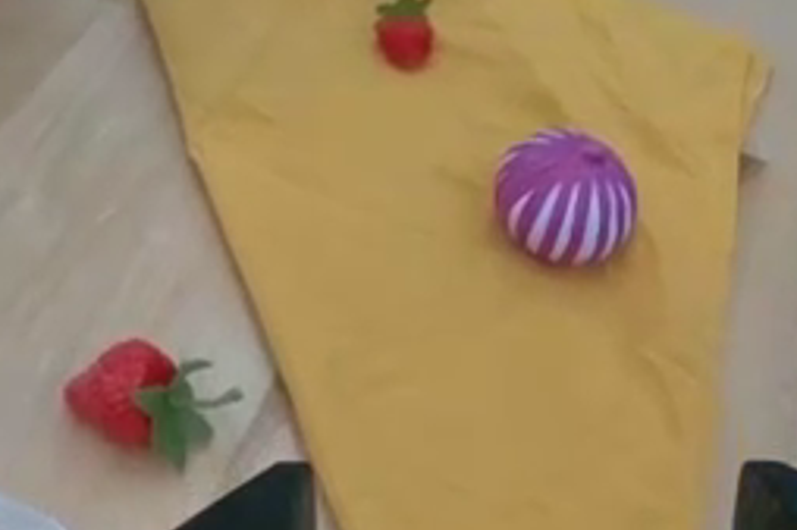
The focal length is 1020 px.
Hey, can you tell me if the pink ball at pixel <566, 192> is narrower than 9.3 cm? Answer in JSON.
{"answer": true}
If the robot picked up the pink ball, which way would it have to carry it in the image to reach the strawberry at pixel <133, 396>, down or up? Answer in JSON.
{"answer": "down"}
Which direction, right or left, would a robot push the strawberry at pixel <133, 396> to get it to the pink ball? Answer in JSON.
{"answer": "right"}
